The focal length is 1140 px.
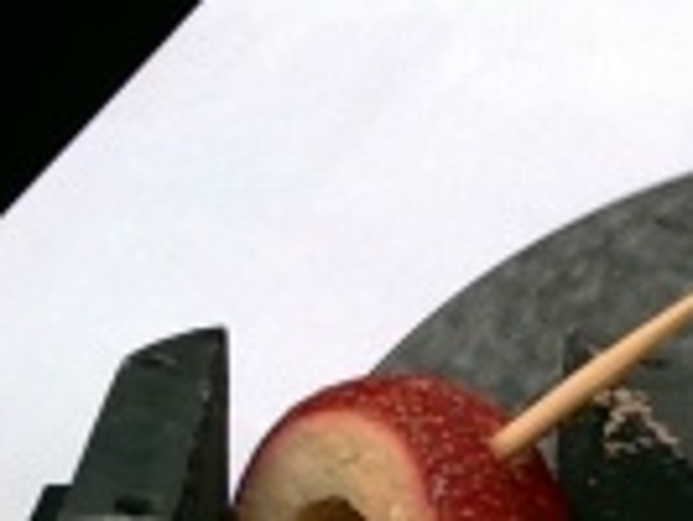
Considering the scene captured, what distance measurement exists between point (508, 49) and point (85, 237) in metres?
0.18

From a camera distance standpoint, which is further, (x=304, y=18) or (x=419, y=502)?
(x=304, y=18)

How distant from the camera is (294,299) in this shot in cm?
35.4

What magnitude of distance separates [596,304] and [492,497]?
0.561ft

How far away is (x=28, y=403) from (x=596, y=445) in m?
0.33

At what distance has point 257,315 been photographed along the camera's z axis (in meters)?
0.36

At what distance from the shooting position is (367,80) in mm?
429

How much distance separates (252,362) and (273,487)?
24.7cm

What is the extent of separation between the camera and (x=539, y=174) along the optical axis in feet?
1.09

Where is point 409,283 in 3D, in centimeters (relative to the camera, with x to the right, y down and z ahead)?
(1.8, 0.7, 32.8)

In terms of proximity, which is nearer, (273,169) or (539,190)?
(539,190)

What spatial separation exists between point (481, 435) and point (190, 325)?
287 mm

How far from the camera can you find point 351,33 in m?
0.46

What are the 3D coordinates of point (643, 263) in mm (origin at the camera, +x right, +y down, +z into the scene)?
(65, 1, 253)

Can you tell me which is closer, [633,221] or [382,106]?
[633,221]

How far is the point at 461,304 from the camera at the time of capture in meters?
0.27

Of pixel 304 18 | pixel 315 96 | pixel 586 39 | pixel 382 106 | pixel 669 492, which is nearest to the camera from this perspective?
pixel 669 492

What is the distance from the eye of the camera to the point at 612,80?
13.67 inches

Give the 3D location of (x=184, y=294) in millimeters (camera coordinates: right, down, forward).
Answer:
(-56, 12, 389)

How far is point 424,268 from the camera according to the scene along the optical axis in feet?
1.08

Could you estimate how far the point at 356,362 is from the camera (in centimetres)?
31.4

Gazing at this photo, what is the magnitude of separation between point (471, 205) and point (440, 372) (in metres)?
0.09

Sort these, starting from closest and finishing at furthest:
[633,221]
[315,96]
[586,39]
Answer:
[633,221] → [586,39] → [315,96]
